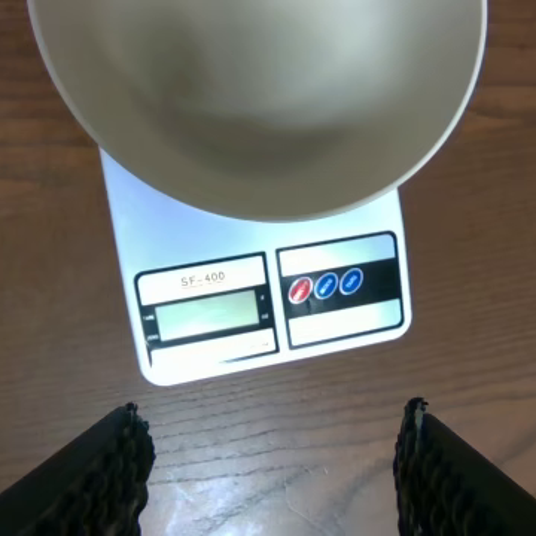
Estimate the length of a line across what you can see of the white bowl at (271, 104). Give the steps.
Actual size ~ 14.1 cm
Opposite edges: (72, 110), (462, 110)
Size in pixels = 462 - 72 = 390 px
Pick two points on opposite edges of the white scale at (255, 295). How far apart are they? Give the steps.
Actual size ~ 15.0 cm
Opposite edges: (122, 271), (401, 222)
Size in pixels = sqrt((401 - 122)**2 + (271 - 222)**2) = 283 px
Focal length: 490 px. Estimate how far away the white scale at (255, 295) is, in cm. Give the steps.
Distance from the camera = focal length * actual size / size in pixels = 490 * 15.0 / 283 = 26.0 cm
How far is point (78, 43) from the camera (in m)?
0.183
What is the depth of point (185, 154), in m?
0.221
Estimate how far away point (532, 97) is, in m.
0.305
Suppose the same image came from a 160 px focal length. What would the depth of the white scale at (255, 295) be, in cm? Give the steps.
Distance from the camera = focal length * actual size / size in pixels = 160 * 15.0 / 283 = 8.5 cm
